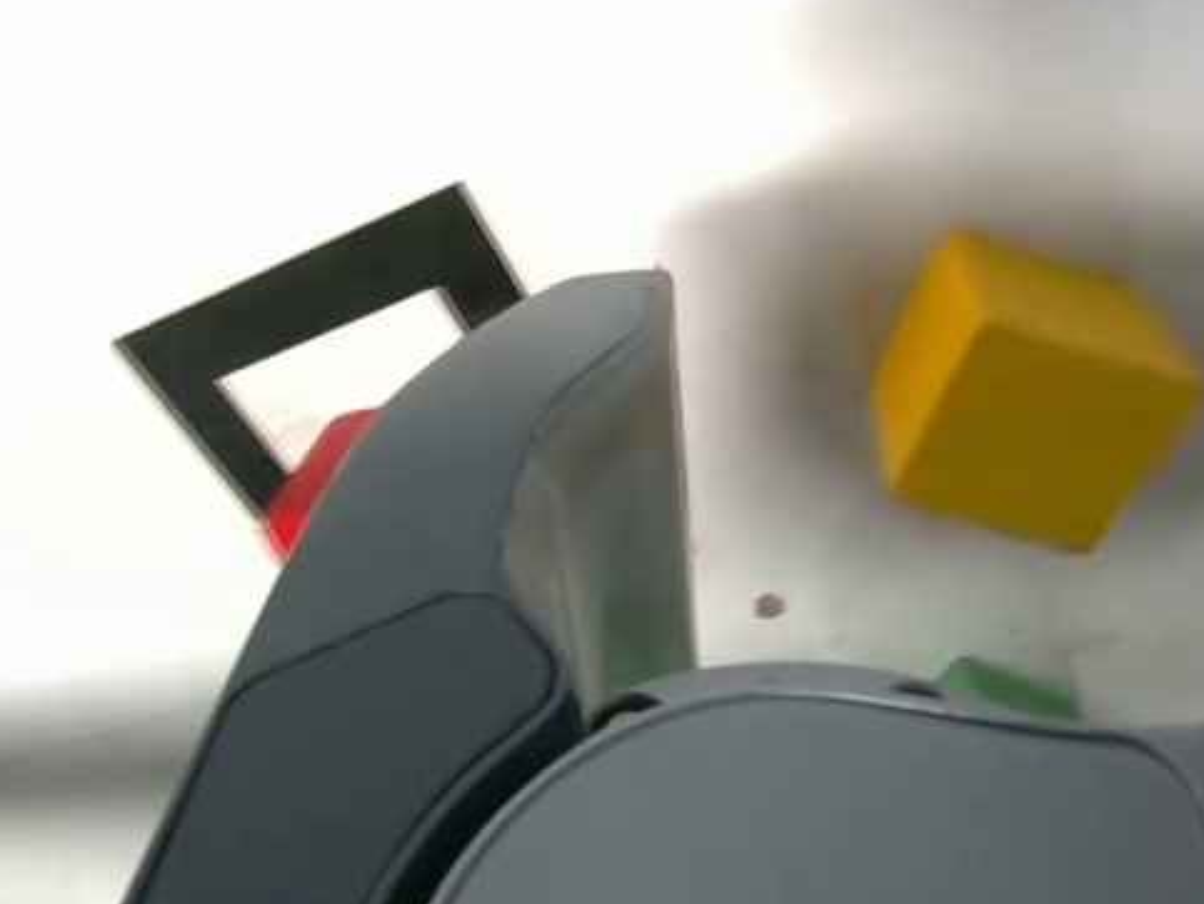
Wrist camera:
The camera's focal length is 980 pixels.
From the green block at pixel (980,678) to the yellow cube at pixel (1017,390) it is 11.5 centimetres.
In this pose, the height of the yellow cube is 4.1 centimetres.
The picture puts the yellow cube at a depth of 16.4 centimetres.
